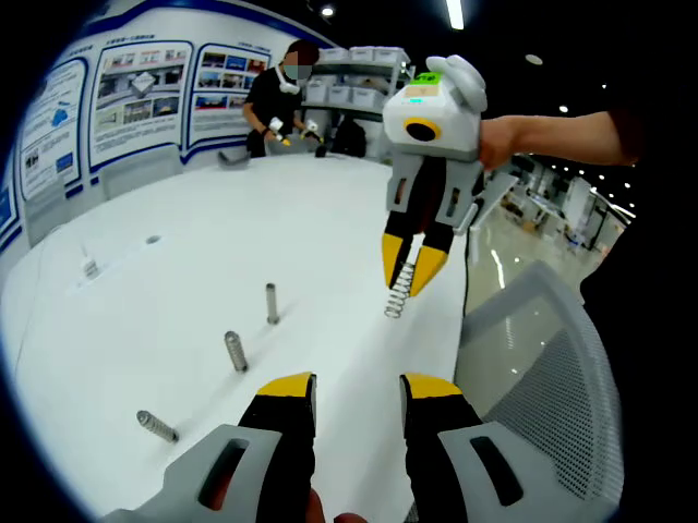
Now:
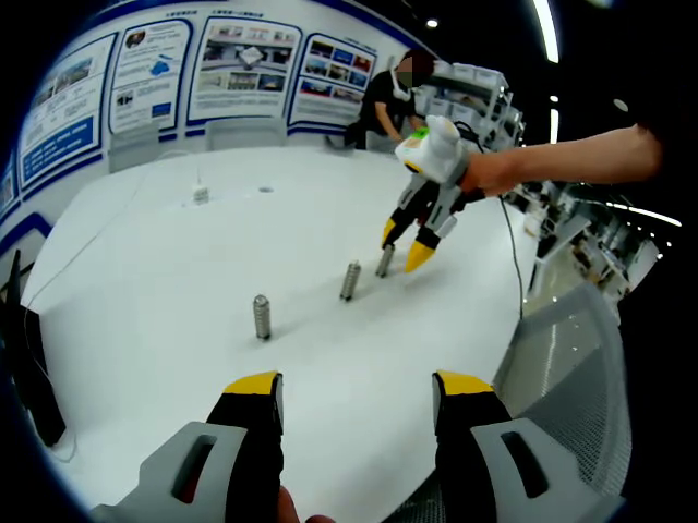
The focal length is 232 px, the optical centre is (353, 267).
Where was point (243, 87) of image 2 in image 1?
[138, 118]
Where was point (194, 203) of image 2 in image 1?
[88, 278]
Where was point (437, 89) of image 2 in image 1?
[337, 77]
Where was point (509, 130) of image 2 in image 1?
hidden
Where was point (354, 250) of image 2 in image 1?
[246, 294]
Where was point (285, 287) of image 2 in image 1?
[177, 371]
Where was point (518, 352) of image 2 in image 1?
[470, 357]
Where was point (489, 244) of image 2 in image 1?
hidden
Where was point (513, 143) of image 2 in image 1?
hidden
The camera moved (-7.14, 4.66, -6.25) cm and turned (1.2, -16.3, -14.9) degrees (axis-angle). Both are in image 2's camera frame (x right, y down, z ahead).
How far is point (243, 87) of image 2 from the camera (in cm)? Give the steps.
Match in image 1: (138, 118)
Lens distortion: too large to triangulate
Estimated depth ≈ 141.6 cm
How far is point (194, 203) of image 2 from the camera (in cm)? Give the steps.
Match in image 1: (88, 278)
Lens distortion: too large to triangulate
Estimated depth ≈ 41.0 cm
